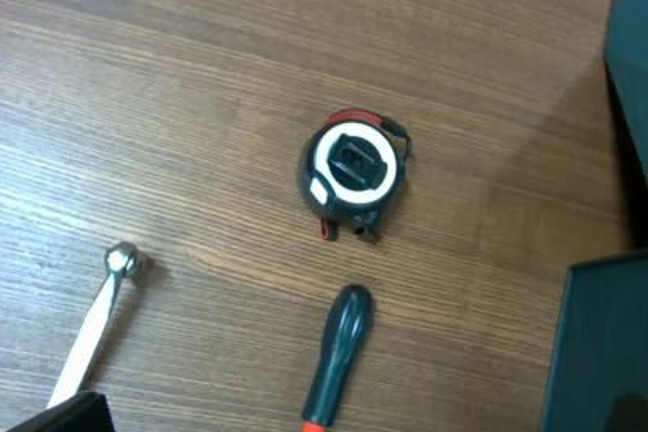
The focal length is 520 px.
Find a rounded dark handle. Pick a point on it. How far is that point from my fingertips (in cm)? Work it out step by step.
Where the fingertips would meet: pixel (356, 417), depth: about 9.5 cm
Rounded dark handle: pixel (349, 320), depth: about 27.7 cm
Ahead = object depth - fingertip depth = 27.7 - 9.5 = 18.2 cm
Right of the fingertips: about -0.6 cm
Down from the fingertips: about 1.3 cm
Straight-line distance = sqrt(ahead^2 + right^2 + down^2) = sqrt(18.2^2 + (-0.6)^2 + 1.3^2) = 18.3 cm
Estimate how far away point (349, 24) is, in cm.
33.1
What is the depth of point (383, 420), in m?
0.292
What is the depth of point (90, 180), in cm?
27.8
